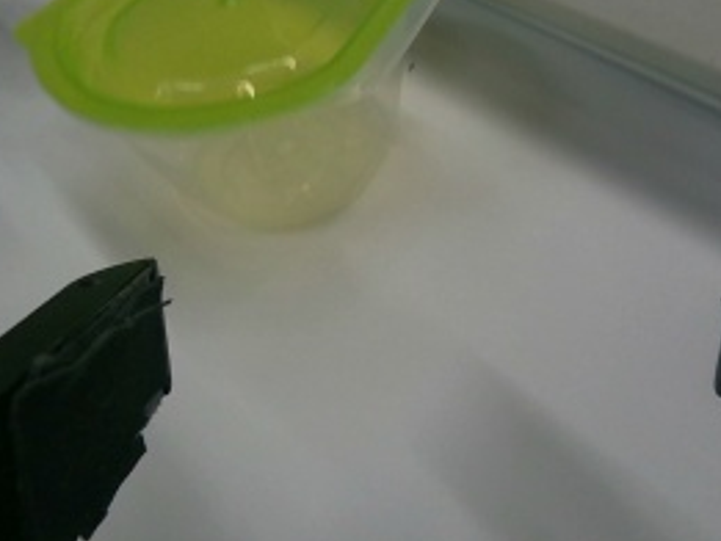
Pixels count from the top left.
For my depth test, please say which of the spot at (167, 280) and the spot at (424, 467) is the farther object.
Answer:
The spot at (167, 280).
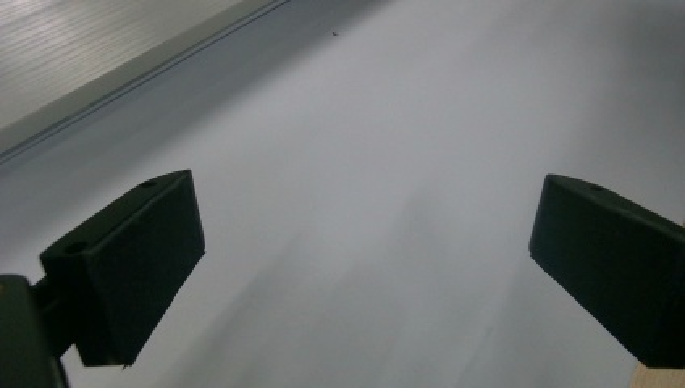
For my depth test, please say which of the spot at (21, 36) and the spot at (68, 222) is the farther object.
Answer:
The spot at (21, 36).
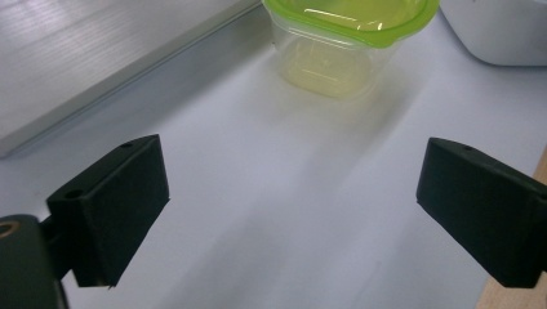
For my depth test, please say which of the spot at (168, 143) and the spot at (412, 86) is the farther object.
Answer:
The spot at (412, 86).
